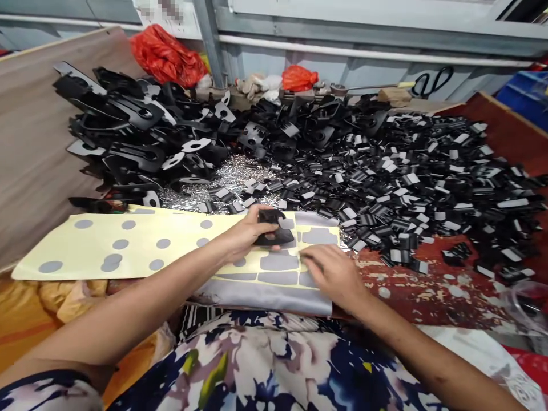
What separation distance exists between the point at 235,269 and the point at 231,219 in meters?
0.14

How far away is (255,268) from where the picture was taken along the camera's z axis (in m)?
0.36

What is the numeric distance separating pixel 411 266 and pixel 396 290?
0.08m

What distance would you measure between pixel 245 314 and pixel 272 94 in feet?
2.68

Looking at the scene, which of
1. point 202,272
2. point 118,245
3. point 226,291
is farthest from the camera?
point 118,245

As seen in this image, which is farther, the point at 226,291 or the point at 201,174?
the point at 201,174

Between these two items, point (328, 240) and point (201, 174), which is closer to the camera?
point (328, 240)

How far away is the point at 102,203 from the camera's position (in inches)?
18.08

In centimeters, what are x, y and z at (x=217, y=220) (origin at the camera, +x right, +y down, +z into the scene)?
(-13.3, 4.5, 42.1)

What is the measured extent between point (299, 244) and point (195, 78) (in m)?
0.79

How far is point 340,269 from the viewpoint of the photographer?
0.28 meters

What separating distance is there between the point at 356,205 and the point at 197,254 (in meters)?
0.35

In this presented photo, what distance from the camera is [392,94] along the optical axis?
0.59 metres

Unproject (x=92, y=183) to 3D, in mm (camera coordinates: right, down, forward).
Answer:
(-439, -70, 442)

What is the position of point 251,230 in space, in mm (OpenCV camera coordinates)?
(-36, 52, 287)

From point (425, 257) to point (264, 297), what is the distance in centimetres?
38.0

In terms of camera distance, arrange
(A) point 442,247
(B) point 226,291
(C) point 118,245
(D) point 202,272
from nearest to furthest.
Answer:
1. (D) point 202,272
2. (B) point 226,291
3. (C) point 118,245
4. (A) point 442,247

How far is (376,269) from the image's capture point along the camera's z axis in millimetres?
393

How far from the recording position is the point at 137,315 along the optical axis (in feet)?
0.72

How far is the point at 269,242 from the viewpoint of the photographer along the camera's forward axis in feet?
1.07

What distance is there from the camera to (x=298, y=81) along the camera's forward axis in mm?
578

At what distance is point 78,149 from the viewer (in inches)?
15.41
